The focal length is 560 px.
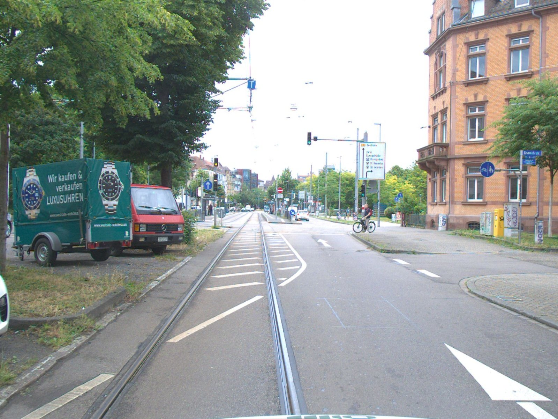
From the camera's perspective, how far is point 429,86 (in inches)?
1637

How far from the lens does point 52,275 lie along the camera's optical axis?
1074 centimetres

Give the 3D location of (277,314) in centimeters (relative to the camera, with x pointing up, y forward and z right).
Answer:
(-149, 840, -2)

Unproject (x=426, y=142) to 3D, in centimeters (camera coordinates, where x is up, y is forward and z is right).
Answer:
(475, 4185, 1109)

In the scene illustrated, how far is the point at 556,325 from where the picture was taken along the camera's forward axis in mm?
7752

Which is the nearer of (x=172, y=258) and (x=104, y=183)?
(x=104, y=183)

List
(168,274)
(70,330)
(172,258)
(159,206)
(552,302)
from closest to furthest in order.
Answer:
(70,330) < (552,302) < (168,274) < (172,258) < (159,206)

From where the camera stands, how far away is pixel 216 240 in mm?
24934

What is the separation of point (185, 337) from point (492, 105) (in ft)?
104

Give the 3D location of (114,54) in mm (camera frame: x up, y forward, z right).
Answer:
(2541, 9798, -2825)

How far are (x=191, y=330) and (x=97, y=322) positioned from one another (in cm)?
112

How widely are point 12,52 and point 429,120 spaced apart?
122ft

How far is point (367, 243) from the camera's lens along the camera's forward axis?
79.8 ft

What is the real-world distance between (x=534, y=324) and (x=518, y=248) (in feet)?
46.0

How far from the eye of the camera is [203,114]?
59.7 feet

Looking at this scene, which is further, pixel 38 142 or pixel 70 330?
pixel 38 142

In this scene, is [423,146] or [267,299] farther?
[423,146]

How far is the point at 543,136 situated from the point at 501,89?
12.1 metres

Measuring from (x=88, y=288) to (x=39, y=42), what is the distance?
3612 mm

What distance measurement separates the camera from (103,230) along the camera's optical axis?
12964mm

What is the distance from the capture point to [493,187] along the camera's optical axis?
1360 inches

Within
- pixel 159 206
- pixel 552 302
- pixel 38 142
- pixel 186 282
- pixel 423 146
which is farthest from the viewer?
pixel 38 142

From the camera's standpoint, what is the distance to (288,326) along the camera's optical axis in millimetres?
7360
